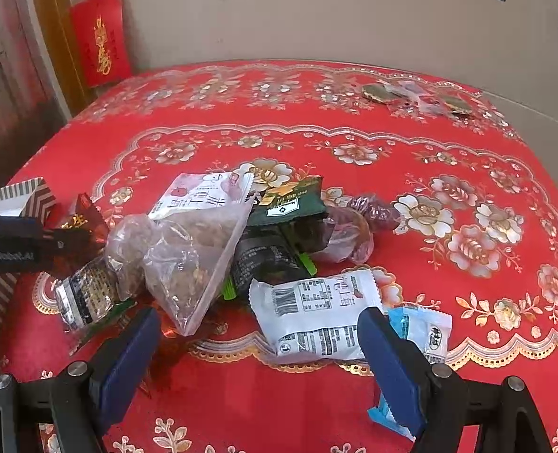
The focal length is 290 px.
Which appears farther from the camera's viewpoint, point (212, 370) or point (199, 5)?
point (199, 5)

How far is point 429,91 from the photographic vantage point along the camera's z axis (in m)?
0.45

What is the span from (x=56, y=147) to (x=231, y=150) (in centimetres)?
32.3

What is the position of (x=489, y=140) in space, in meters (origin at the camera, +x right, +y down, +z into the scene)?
(0.321, -0.133, 0.343)

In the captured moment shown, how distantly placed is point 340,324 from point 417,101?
1.328 ft

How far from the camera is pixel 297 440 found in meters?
0.13

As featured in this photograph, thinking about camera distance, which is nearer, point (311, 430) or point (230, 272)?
point (311, 430)

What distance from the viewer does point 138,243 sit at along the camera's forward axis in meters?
0.17

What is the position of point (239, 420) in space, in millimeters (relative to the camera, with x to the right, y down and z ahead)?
(-21, 111, 139)

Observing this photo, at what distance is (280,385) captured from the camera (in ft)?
0.50

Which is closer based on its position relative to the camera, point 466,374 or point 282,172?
point 466,374

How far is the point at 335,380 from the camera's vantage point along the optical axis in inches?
6.10

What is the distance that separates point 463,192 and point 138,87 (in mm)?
597

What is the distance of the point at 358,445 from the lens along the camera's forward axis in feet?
0.41

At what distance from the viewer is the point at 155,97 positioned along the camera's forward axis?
1.487 ft

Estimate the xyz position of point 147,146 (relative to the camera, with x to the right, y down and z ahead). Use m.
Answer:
(-0.166, -0.104, 0.334)

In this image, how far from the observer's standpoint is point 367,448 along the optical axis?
0.12 m

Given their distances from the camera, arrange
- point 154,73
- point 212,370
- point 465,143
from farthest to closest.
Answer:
point 154,73 > point 465,143 > point 212,370

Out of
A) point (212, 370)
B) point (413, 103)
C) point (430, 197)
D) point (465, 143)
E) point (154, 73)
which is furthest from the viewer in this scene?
point (154, 73)

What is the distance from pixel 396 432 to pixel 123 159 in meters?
0.38

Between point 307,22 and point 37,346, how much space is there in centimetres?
67.5

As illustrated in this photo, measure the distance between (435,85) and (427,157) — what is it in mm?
306

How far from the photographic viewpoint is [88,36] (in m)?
0.51
